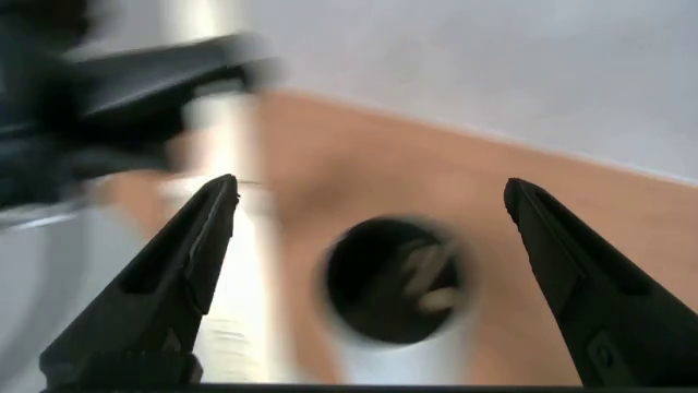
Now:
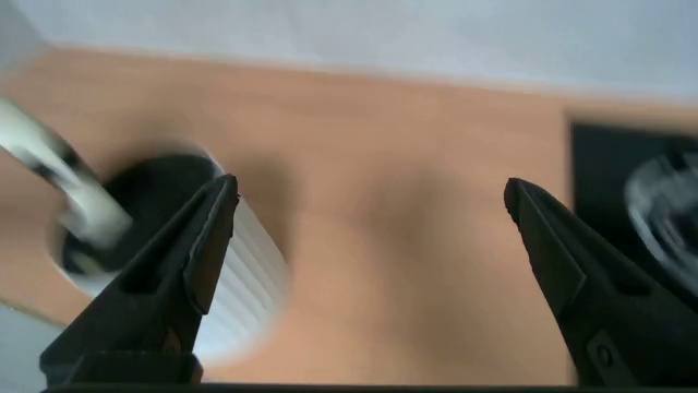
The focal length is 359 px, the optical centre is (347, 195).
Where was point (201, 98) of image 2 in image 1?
[381, 156]
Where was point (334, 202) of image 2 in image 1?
[516, 291]
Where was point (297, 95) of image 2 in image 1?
[476, 168]
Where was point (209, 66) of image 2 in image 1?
[390, 126]
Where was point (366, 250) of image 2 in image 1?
[555, 356]
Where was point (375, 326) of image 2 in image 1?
out of view
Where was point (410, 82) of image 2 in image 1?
[609, 176]
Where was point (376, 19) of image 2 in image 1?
[585, 109]
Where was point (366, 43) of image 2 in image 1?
[565, 130]
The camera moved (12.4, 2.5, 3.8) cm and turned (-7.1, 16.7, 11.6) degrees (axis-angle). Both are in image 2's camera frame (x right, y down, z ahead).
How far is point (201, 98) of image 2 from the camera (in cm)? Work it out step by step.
Same point in image 1: (381, 156)
Lens distortion: small
Corrected for the turn = (381, 156) rotated by (7.1, -16.7, -11.6) degrees = (262, 114)
Shift in x = 262 - 201 = 61 px
Pixels from centre = 262 - 347 = -85 px
Depth = (focal length * move right - pixels from centre * move ahead) / shift = (359 * 12.4 - (-85) * 3.8) / 61 = (4451.6 - (-323)) / 61 = 4774.6 / 61 = 78.3 cm
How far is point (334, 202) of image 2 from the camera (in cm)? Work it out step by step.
Same point in image 1: (516, 291)
Lens distortion: small
Corrected for the turn = (516, 291) rotated by (7.1, -16.7, -11.6) degrees = (409, 216)
Shift in x = 409 - 334 = 75 px
Pixels from centre = 409 - 347 = 62 px
Depth = (focal length * move right - pixels from centre * move ahead) / shift = (359 * 12.4 - 62 * 3.8) / 75 = (4451.6 - 235.6) / 75 = 4216 / 75 = 56.2 cm
